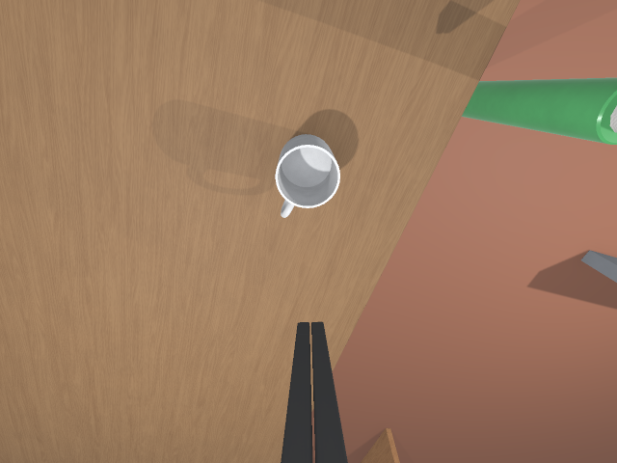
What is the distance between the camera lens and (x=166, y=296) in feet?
1.807

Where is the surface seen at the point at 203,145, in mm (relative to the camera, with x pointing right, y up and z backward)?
(-157, 130, -421)

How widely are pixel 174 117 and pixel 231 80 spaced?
0.323 ft

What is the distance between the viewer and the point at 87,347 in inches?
23.95

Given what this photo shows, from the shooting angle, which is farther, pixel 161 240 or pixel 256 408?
pixel 256 408

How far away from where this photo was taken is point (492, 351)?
207.3cm

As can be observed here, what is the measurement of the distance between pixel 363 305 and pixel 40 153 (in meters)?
0.603

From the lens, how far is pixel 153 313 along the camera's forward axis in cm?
56.9

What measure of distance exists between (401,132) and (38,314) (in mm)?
765

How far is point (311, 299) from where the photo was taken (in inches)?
22.28

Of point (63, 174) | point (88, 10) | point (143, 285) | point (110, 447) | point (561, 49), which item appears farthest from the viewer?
point (561, 49)

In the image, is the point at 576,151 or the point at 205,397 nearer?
the point at 205,397

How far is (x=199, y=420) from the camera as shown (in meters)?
0.744

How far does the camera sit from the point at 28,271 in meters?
0.514

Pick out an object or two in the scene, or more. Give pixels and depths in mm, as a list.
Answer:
- mug (307, 173): 442 mm

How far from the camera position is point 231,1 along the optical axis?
34.4 cm

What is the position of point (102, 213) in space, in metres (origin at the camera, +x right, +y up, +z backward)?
(-0.343, 0.030, -0.467)

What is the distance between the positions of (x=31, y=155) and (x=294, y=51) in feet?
1.377
